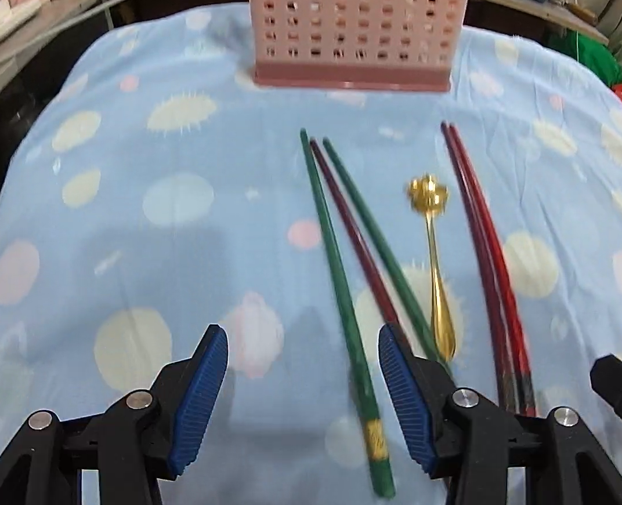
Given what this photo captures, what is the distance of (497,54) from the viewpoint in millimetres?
331

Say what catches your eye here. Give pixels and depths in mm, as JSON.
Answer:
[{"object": "gold spoon", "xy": [434, 266], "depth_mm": 198}, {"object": "green chopstick", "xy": [347, 324], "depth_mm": 178}, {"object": "dark maroon chopstick", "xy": [353, 237], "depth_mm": 206}, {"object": "blue spotted cloth", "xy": [161, 185], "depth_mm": 225}, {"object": "pink perforated holder", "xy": [353, 5], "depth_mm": 227}]

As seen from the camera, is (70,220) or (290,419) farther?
(70,220)

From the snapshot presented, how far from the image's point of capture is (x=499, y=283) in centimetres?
19.2

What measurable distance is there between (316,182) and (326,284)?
2.83 inches

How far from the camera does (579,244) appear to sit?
0.21 metres

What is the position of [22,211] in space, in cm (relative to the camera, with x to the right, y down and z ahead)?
(-22.4, -2.9, 21.0)

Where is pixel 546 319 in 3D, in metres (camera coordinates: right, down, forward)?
(0.142, 0.042, 0.179)

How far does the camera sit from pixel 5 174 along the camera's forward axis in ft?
1.37

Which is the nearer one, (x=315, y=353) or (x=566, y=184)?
(x=315, y=353)

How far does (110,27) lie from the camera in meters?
0.51

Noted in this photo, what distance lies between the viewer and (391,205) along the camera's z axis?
8.68 inches

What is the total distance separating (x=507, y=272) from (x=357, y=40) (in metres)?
0.21

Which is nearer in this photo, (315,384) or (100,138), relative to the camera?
(315,384)

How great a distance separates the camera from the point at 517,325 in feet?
0.58

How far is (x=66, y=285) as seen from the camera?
0.592ft

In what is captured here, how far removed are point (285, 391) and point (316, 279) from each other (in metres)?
0.06

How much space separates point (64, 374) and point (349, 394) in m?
0.15
